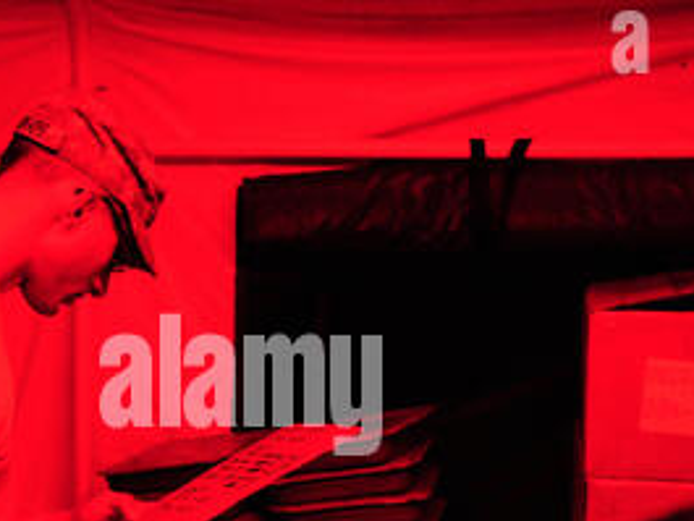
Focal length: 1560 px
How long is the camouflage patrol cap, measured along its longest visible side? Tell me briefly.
0.29 m or so.
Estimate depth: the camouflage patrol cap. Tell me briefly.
The camera is 2.24 m from the camouflage patrol cap.
